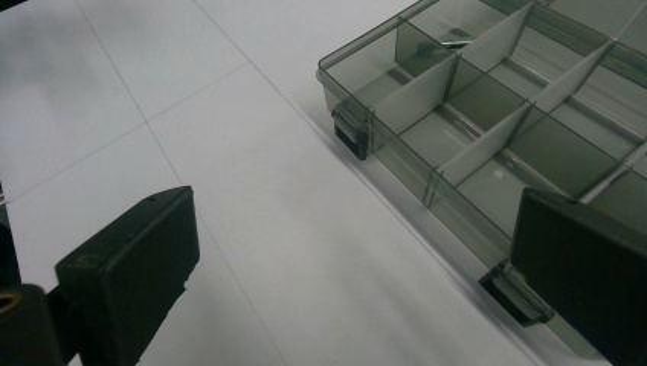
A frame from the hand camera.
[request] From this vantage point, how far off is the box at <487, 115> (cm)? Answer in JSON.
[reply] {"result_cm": 19.7}
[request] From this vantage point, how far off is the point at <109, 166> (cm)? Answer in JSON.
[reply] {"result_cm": 23.3}
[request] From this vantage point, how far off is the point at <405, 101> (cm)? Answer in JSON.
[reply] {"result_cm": 18.8}
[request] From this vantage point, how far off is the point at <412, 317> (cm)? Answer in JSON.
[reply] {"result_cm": 16.4}
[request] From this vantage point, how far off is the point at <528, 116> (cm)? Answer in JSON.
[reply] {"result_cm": 17.0}
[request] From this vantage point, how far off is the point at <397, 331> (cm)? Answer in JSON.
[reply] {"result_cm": 16.2}
